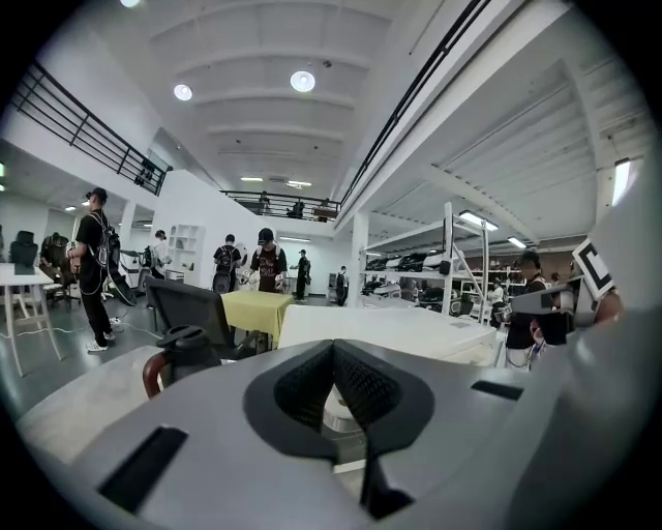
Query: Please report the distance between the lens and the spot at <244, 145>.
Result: 478 cm
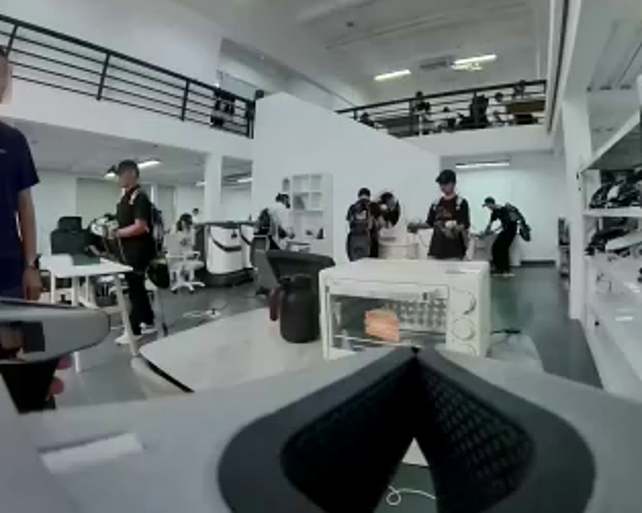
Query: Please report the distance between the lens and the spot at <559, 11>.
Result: 132 cm
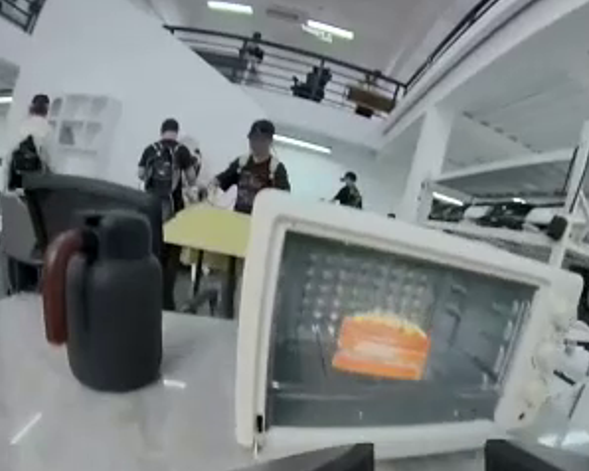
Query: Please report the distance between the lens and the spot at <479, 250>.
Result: 27 cm
